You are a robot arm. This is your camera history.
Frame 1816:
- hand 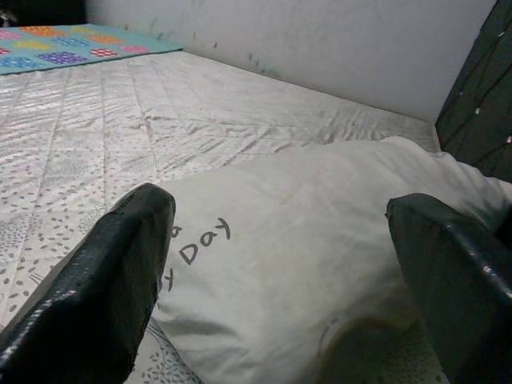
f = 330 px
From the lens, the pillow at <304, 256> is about 29 cm away.
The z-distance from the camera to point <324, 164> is 43 cm.
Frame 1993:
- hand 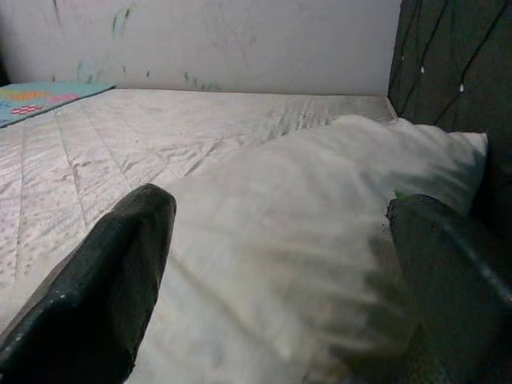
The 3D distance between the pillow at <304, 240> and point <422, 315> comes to 16 cm.
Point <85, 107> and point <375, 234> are 123 cm apart.
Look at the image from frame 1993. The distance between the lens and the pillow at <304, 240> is 24 cm.
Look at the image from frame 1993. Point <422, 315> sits 8 cm from the camera.
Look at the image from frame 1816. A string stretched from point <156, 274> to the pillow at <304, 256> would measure 22 cm.
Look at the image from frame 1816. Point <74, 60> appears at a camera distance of 113 cm.
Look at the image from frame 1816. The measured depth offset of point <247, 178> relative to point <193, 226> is 5 cm.
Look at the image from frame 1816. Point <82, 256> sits 6 cm from the camera.
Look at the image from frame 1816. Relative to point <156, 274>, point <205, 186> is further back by 30 cm.
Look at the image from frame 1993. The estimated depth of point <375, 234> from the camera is 26 cm.
